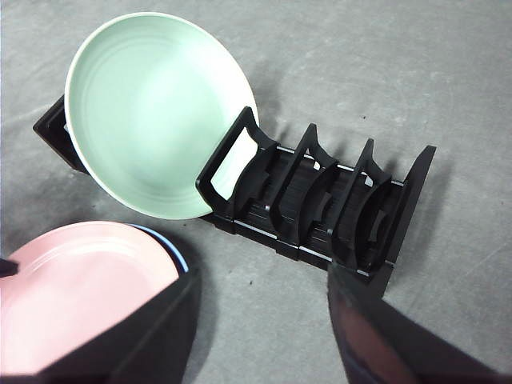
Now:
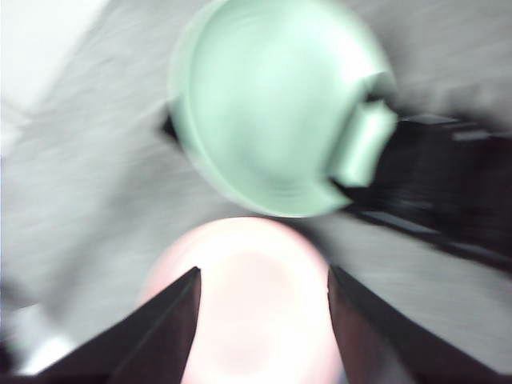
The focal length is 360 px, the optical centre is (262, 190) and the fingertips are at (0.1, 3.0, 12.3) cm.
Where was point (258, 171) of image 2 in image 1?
[138, 178]
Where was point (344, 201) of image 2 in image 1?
[208, 209]
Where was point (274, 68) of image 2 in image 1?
[162, 89]
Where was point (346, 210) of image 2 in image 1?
[206, 218]
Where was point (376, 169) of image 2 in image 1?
[237, 184]
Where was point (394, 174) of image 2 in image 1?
[251, 190]
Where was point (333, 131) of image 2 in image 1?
[213, 150]
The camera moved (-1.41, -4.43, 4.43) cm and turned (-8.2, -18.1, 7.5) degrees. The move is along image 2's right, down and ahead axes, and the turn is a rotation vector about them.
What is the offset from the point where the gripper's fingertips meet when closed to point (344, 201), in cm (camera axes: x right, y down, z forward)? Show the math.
In image 1: (208, 209)
Lens distortion: small
Corrected for the turn = (208, 209) rotated by (8.2, 18.1, -7.5) degrees = (322, 156)
Shift in y = 156 − 201 = -45 px
Pixels from centre = 156 − 190 = -34 px
Depth = (focal length × move down − pixels from centre × move ahead) / shift = (360 × (-4.43) − (-34) × 4.43) / (-45) = (-1594.8 − (-150.62)) / (-45) = -1444.18 / (-45) = 32.1 cm
Right of the camera = (x − centre x) × depth / focal length = (344 − 262) × 32.1 / 360 = 7.3 cm
Down from the camera = (y − centre y) × depth / focal length = (201 − 190) × 32.1 / 360 = 1.0 cm
Offset = (right, down, depth) − fingertips = (7.3, 1.0, 32.1) − (0.1, 3.0, 12.3) = (7.2, -2.0, 19.8) cm
Between the fingers? no
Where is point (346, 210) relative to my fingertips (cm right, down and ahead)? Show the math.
In image 1: (206, 218)
Lens distortion: small
Corrected for the turn = (206, 218) rotated by (8.2, 18.1, -7.5) degrees = (321, 166)
Shift in y = 166 − 210 = -44 px
Pixels from centre = 166 − 190 = -24 px
Depth = (focal length × move down − pixels from centre × move ahead) / shift = (360 × (-4.43) − (-24) × 4.43) / (-44) = (-1594.8 − (-106.32)) / (-44) = -1488.48 / (-44) = 33.8 cm
Right of the camera = (x − centre x) × depth / focal length = (346 − 262) × 33.8 / 360 = 7.9 cm
Down from the camera = (y − centre y) × depth / focal length = (210 − 190) × 33.8 / 360 = 1.9 cm
Offset = (right, down, depth) − fingertips = (7.9, 1.9, 33.8) − (0.1, 3.0, 12.3) = (7.8, -1.1, 21.5) cm
Between the fingers? no
